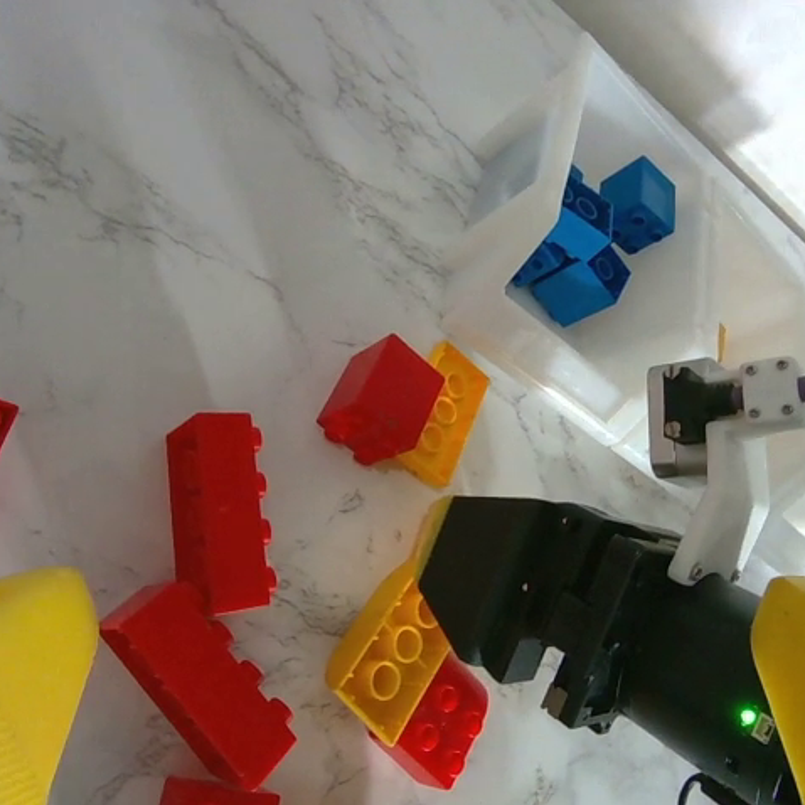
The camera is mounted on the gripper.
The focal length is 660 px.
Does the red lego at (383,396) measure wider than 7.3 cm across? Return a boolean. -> false
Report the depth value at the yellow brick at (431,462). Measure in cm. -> 29.4 cm
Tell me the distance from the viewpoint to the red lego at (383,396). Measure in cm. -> 25.9 cm
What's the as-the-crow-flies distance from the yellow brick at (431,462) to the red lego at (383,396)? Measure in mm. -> 49 mm
